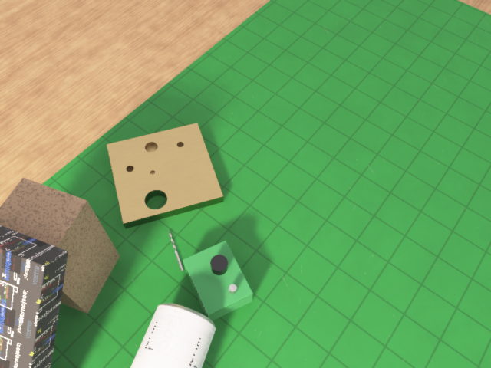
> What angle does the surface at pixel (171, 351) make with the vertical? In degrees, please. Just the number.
83
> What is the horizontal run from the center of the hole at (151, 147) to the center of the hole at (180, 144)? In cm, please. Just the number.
4
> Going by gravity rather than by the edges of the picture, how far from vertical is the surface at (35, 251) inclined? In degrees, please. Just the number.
48
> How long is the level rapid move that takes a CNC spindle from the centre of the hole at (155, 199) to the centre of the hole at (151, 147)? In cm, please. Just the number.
9
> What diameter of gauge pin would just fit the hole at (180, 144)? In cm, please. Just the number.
1
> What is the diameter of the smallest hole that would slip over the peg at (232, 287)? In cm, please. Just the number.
1
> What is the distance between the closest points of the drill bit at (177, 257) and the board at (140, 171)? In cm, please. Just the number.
2
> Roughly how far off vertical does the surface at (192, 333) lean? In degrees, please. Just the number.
59
